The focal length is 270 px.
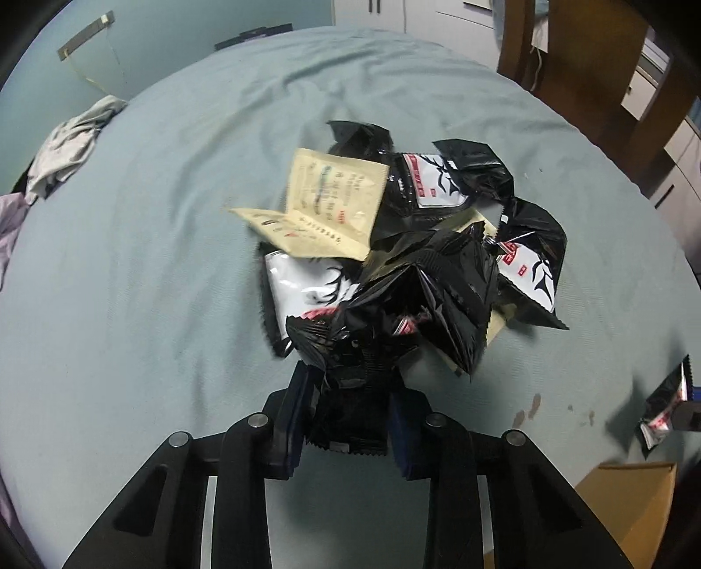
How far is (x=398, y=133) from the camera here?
204 mm

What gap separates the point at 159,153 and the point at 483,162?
32.0 centimetres

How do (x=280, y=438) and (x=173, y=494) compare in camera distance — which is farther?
(x=280, y=438)

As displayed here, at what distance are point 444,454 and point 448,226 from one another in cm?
13.9

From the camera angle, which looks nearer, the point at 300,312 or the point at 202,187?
the point at 300,312

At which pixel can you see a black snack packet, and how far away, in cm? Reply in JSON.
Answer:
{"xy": [346, 416], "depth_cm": 8.8}

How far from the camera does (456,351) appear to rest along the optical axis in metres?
0.08

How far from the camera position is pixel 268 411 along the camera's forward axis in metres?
0.08

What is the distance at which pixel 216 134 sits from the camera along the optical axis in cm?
21.6

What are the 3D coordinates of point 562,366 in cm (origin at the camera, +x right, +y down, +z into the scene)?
(13.6, 4.3, 12.8)

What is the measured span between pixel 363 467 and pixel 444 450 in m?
0.07

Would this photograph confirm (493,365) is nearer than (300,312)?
No

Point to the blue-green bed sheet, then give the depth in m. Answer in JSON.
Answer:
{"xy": [175, 285], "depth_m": 0.151}

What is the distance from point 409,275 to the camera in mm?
80

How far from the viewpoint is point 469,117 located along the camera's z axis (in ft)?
0.73

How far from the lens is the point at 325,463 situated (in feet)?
0.37

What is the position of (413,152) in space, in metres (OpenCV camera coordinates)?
(0.053, -0.119, 0.193)

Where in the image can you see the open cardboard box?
(627,495)

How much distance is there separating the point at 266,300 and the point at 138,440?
127mm

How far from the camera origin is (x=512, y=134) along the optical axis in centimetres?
21.4
